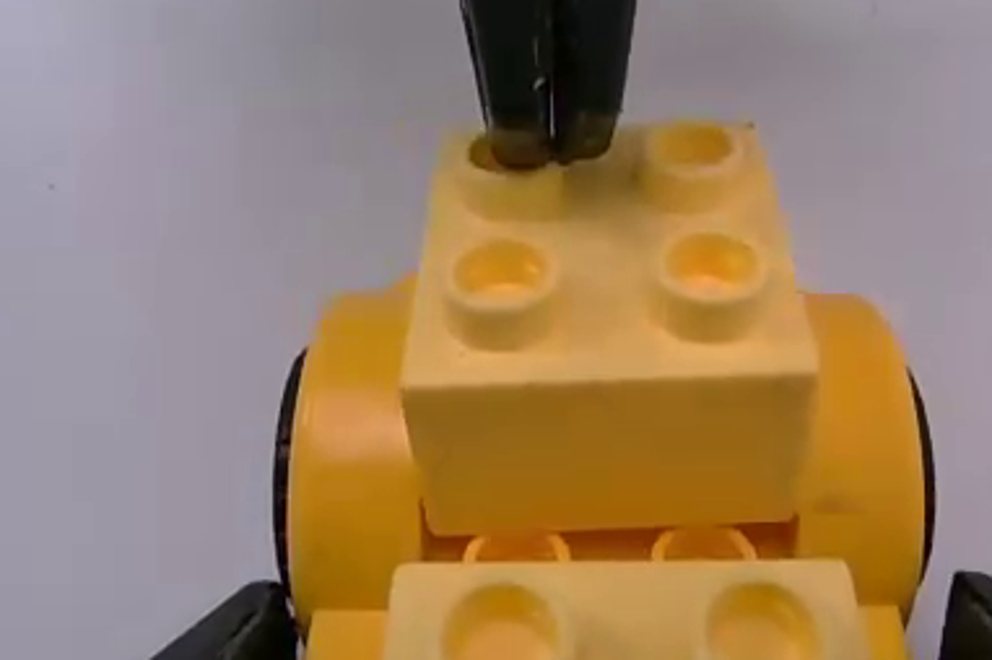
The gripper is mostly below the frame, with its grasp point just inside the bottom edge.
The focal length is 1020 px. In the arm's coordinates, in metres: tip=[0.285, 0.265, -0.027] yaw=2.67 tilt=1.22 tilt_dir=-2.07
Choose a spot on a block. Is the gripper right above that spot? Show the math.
Block: at (608, 422)
Spot straight below the gripper: (623, 637)
Gap right in the picture ≈ -0.003 m
Gap up in the picture ≈ 0.005 m
Picture right, in the arm's axes = (cos(yaw), sin(yaw)) = (cos(2.67), sin(2.67)) = (-0.891, 0.454)
Picture up, in the arm's axes = (-sin(yaw), cos(yaw)) = (-0.454, -0.891)
Move = gap right × picture right + gap up × picture up = -0.003 × (-0.891, 0.454) + 0.005 × (-0.454, -0.891) = (0.000, -0.006) m
New position = tip + move = (0.285, 0.265) + (0.000, -0.006) = (0.285, 0.259) m
Length of the move = √(0.000² + (-0.006)²) = 0.006 m
Lined up (within 0.02 m)? 0.006 < 0.02, so yes
